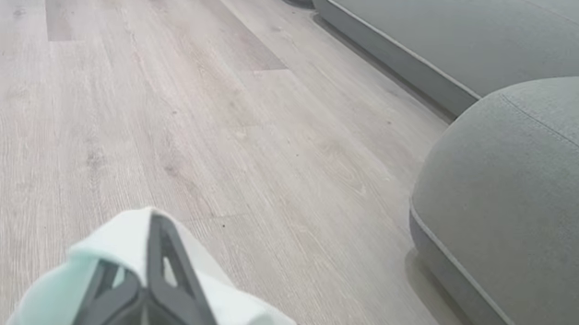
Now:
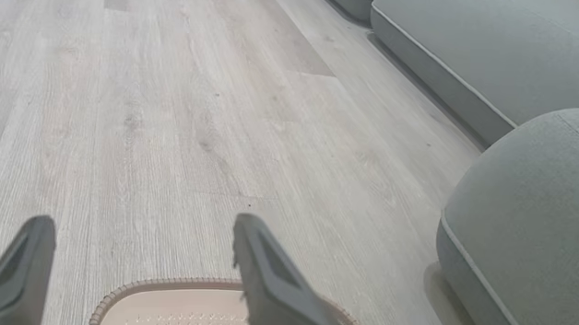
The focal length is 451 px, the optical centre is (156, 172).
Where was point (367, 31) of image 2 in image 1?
[311, 13]
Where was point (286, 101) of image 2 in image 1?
[244, 105]
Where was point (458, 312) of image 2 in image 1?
[444, 295]
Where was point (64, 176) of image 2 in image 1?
[35, 234]
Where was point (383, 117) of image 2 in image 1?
[341, 102]
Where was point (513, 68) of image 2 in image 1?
[456, 34]
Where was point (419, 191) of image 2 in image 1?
[387, 175]
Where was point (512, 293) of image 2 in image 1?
[488, 277]
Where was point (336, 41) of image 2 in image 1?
[284, 30]
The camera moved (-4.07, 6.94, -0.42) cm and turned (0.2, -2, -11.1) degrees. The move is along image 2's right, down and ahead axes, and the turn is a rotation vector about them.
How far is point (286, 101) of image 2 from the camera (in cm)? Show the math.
Same point in image 1: (244, 105)
Lens distortion: small
With the camera's turn undone = (244, 105) rotated by (-0.2, 2, 11.1) degrees = (272, 126)
Disparity in y = 126 − 101 = 25 px
Pixels from centre = 126 − 172 = -46 px
Depth = (focal length × move down − pixels from centre × move ahead) / disparity = (451 × 6.94 − (-46) × (-0.42)) / 25 = (3129.94 − 19.32) / 25 = 3110.62 / 25 = 124.4 cm
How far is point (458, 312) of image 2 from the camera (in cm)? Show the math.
Same point in image 1: (444, 295)
Lens distortion: too large to triangulate
Depth by eye ≈ 73.6 cm
